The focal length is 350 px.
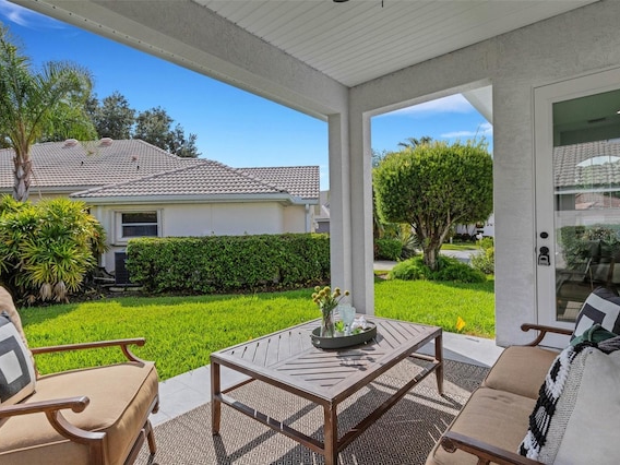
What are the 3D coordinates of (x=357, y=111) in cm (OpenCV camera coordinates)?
(65, -165, 474)

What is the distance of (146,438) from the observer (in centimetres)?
217

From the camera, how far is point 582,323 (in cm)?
208

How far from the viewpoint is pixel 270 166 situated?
14430 millimetres

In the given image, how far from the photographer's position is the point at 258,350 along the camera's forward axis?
239 cm

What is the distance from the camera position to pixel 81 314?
5.63 metres

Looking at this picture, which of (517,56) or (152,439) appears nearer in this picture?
(152,439)

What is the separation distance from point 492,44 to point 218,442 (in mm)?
4378

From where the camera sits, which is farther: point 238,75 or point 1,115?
point 1,115

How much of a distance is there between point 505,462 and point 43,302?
7.55 metres

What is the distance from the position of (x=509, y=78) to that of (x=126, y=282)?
8.09m

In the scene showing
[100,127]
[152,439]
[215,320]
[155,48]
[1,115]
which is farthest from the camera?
[100,127]

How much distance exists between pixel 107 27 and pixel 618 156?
440cm

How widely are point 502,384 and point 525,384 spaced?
114 millimetres

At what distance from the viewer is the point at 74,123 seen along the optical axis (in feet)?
26.8

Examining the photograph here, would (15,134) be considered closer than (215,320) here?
No

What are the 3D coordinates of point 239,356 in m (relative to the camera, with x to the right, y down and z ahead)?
(-0.46, 0.81, 2.28)

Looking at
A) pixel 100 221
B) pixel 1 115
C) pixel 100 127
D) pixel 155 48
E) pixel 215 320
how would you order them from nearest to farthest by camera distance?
pixel 155 48 → pixel 215 320 → pixel 1 115 → pixel 100 221 → pixel 100 127

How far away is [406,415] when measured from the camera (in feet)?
8.26

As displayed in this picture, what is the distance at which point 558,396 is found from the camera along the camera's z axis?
42.9 inches

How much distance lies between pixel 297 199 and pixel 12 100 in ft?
21.9

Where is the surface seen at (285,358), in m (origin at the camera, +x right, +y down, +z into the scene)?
(-0.16, 0.81, 2.25)

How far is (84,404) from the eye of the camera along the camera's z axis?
4.85 ft
